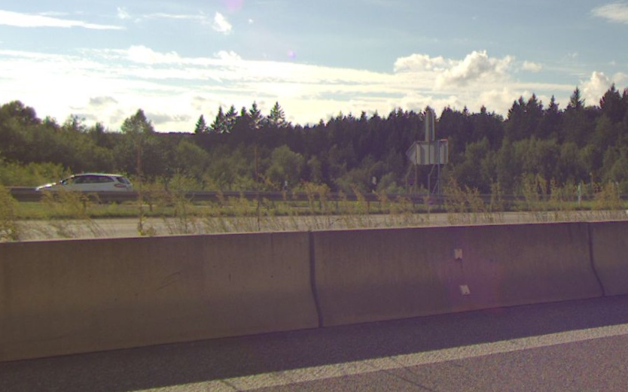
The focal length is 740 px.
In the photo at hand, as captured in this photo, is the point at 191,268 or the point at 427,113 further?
the point at 427,113

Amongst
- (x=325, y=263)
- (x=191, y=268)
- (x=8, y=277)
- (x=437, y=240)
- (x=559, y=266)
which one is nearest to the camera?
(x=8, y=277)

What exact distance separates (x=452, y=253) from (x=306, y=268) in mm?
1656

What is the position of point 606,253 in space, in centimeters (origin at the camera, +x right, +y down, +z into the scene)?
(342, 65, 842)

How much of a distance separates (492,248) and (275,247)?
2.45 m

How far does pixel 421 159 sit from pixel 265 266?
2625 centimetres

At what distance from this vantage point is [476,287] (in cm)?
753

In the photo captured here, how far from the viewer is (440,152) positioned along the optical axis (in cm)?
3088

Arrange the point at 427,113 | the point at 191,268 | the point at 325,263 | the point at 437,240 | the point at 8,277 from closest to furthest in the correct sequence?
the point at 8,277
the point at 191,268
the point at 325,263
the point at 437,240
the point at 427,113

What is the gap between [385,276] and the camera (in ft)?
23.5

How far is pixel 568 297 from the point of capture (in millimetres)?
7814

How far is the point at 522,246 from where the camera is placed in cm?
789

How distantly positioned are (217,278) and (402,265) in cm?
188

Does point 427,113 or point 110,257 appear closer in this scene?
point 110,257

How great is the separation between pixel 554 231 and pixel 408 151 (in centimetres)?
2519

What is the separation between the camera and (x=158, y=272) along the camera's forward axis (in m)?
6.24

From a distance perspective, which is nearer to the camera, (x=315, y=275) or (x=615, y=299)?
(x=315, y=275)

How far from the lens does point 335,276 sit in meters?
6.92

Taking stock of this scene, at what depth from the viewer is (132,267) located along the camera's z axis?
20.2 ft

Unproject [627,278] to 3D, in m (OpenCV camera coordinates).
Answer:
(3.66, 0.93, 8.40)

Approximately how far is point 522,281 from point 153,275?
380 cm

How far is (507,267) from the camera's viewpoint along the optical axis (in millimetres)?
7751

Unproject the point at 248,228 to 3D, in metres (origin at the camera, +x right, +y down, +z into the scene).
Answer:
(-0.69, 0.33, 8.14)
